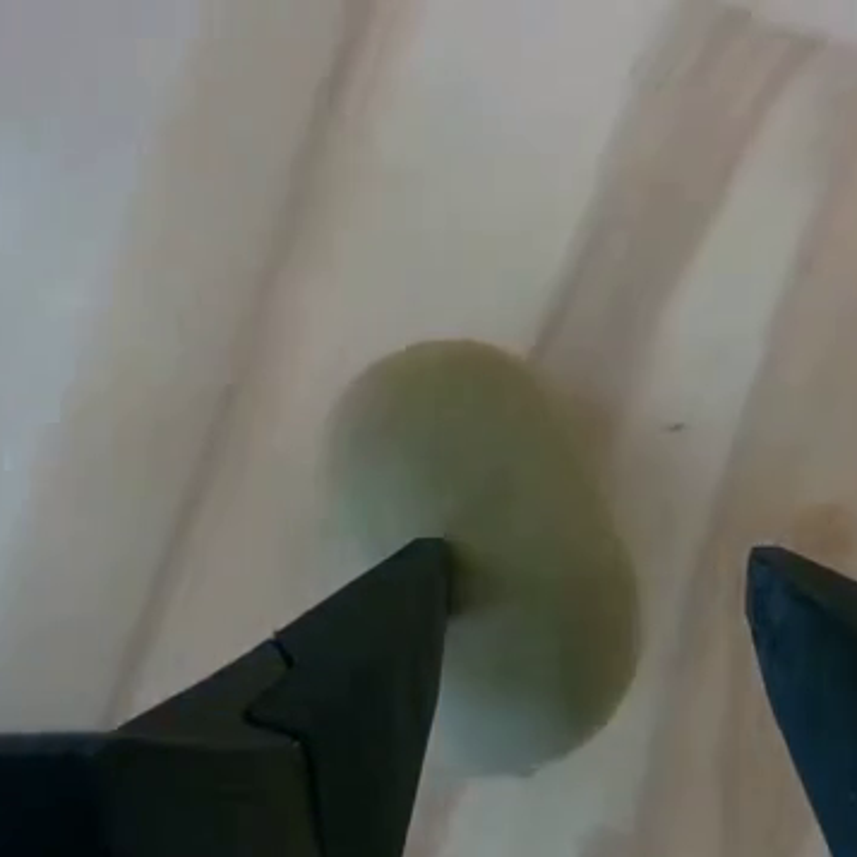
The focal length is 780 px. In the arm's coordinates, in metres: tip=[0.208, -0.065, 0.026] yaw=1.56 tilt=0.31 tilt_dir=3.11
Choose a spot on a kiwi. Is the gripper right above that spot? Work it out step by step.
Kiwi: pixel (483, 553)
Where the gripper would land: (599, 575)
Offset right in the picture: about -0.016 m
Offset up in the picture: about 0.004 m
Picture right, in the arm's axes = (cos(yaw), sin(yaw)) = (cos(1.56), sin(1.56)) = (0.011, 1.000)
Picture up, in the arm's axes = (-sin(yaw), cos(yaw)) = (-1.000, 0.011)
Move = offset right * picture right + offset up * picture up = -0.016 * (0.011, 1.000) + 0.004 * (-1.000, 0.011) = (-0.004, -0.016) m
New position = tip + move = (0.208, -0.065) + (-0.004, -0.016) = (0.204, -0.081) m
Length of the move = sqrt((-0.004)^2 + (-0.016)^2) = 0.016 m
Lined up (within 0.02 m)? 0.016 < 0.02, so yes
